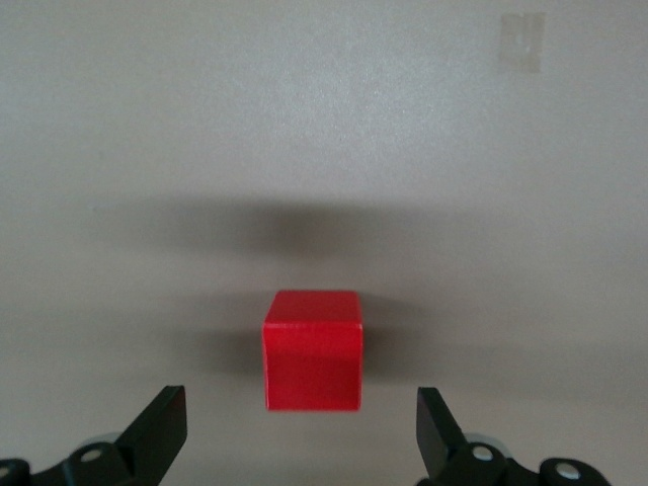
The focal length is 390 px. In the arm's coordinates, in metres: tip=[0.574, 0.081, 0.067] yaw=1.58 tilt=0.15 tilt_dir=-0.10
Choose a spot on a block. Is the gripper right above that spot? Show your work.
Block: pixel (313, 349)
Going straight down, the gripper lands at: (306, 360)
Offset right in the picture ≈ 0.003 m
Offset up in the picture ≈ 0.006 m
Picture right, in the arm's axes = (cos(yaw), sin(yaw)) = (cos(1.58), sin(1.58)) = (-0.009, 1.000)
Picture up, in the arm's axes = (-sin(yaw), cos(yaw)) = (-1.000, -0.009)
Move = offset right × picture right + offset up × picture up = 0.003 × (-0.009, 1.000) + 0.006 × (-1.000, -0.009) = (-0.006, 0.003) m
Target = tip + move = (0.574, 0.081) + (-0.006, 0.003) = (0.568, 0.084) m
Length of the move = √((-0.006)² + 0.003²) = 0.007 m
Lined up (within 0.02 m)? 0.007 < 0.02, so yes
